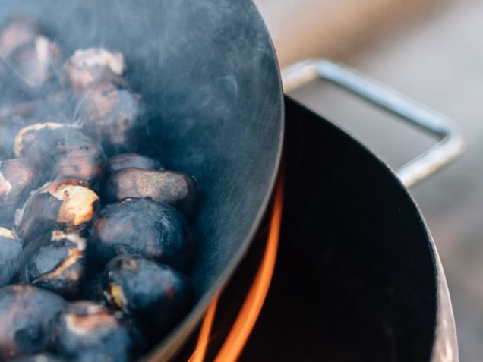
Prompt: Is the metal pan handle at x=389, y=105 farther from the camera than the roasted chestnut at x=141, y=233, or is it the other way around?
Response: The metal pan handle.

